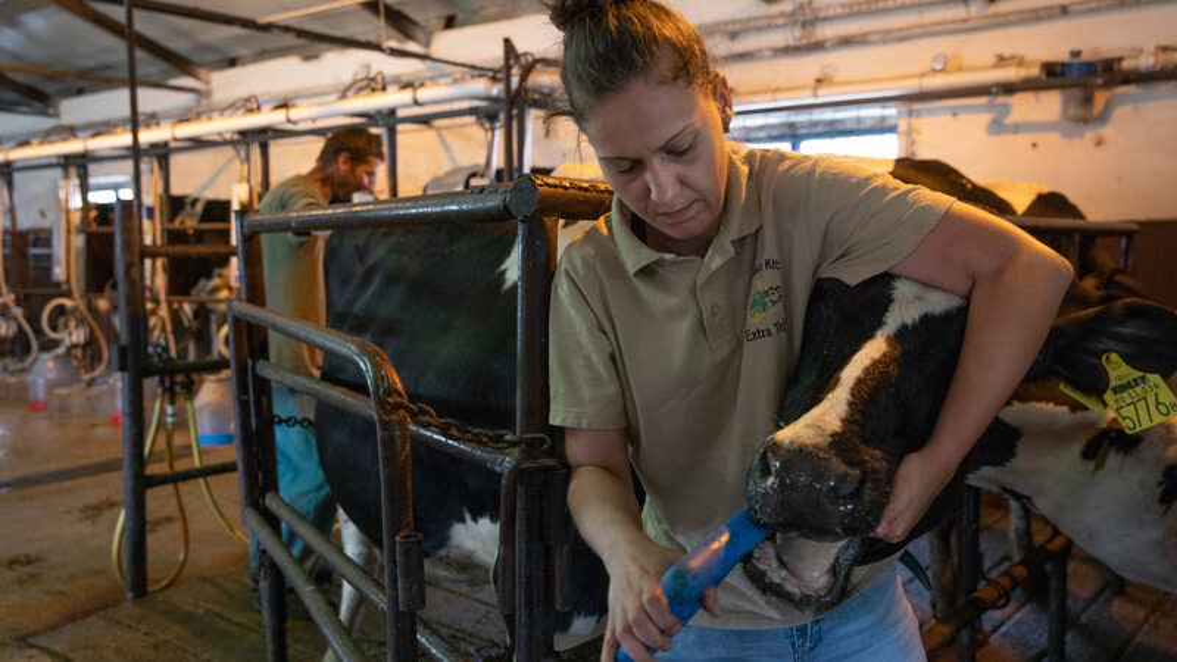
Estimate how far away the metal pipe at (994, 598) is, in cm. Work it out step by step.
Edges: (928, 650), (1066, 539)
True size ≈ 42.3 cm
Size in pixels = √((1066 − 928)² + (650 − 539)²) = 177 px
Focal length ≈ 830 px
Depth = focal length × true size / size in pixels = 830 × 42.3 / 177 = 198.4 cm
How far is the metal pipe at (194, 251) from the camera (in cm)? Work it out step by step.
Edges: (141, 250), (236, 250)
True size ≈ 32.2 cm
Size in pixels = 236 − 141 = 95 px
Depth = focal length × true size / size in pixels = 830 × 32.2 / 95 = 281.3 cm
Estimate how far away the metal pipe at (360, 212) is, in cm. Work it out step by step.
Edges: (244, 229), (508, 201)
True size ≈ 38.0 cm
Size in pixels = √((508 − 244)² + (229 − 201)²) = 265 px
Depth = focal length × true size / size in pixels = 830 × 38.0 / 265 = 119.0 cm
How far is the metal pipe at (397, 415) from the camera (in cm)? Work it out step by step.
Edges: (258, 363), (509, 459)
True size ≈ 39.9 cm
Size in pixels = √((509 − 258)² + (459 − 363)²) = 269 px
Depth = focal length × true size / size in pixels = 830 × 39.9 / 269 = 123.1 cm
